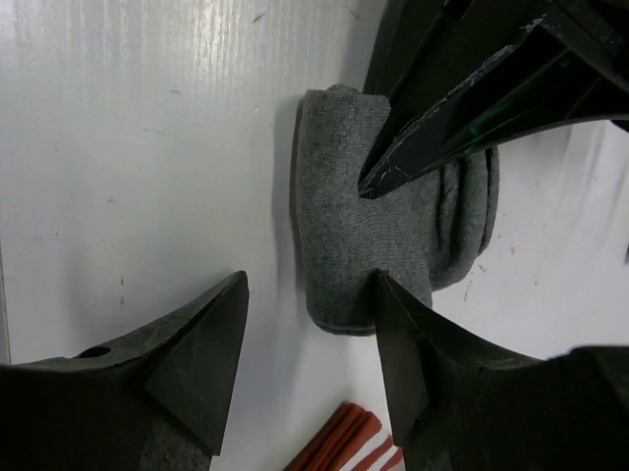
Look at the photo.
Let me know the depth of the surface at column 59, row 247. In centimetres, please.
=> About 12.4 cm.
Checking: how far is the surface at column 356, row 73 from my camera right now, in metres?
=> About 0.157 m from the camera.
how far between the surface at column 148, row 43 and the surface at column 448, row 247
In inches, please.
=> Roughly 5.7 in.
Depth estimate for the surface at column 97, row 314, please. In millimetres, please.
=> That's 135 mm.
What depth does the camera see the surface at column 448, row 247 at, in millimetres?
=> Roughly 180 mm.
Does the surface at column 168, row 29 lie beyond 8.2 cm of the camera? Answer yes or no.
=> yes
